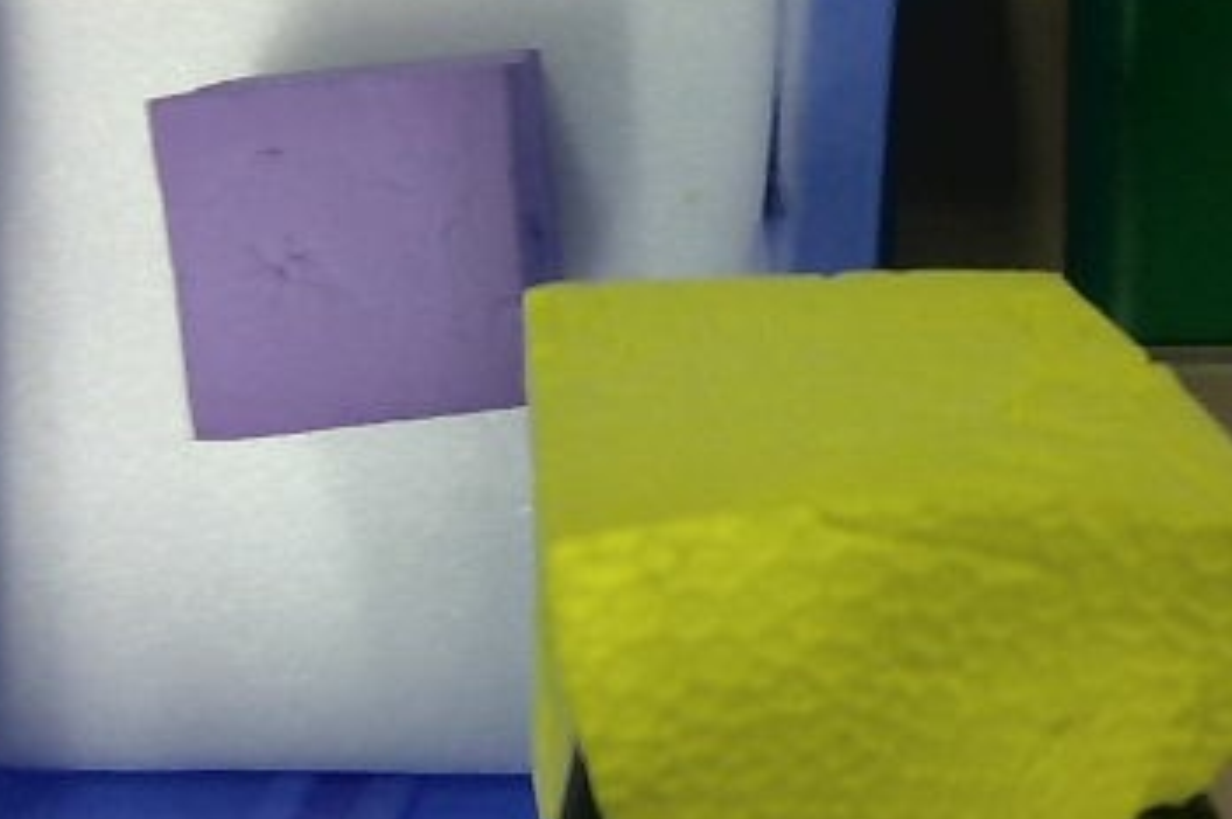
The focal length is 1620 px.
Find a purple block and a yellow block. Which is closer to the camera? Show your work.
Purple block: at (355, 246), depth ≈ 28.1 cm
Yellow block: at (908, 687), depth ≈ 12.6 cm
Compare the depths: 12.6 < 28.1
Closer: yellow block
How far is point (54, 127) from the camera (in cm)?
33.2
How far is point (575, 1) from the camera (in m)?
0.33
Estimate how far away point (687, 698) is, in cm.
12.5
